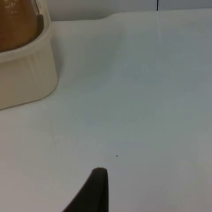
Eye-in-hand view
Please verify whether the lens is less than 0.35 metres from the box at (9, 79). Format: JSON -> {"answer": false}
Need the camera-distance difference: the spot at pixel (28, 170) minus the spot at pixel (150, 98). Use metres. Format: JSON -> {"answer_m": -0.084}
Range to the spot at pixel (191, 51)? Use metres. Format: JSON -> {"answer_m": 0.608}
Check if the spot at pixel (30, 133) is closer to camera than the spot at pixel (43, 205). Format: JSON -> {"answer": false}
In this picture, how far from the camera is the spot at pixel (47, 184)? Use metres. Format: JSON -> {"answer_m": 0.415}
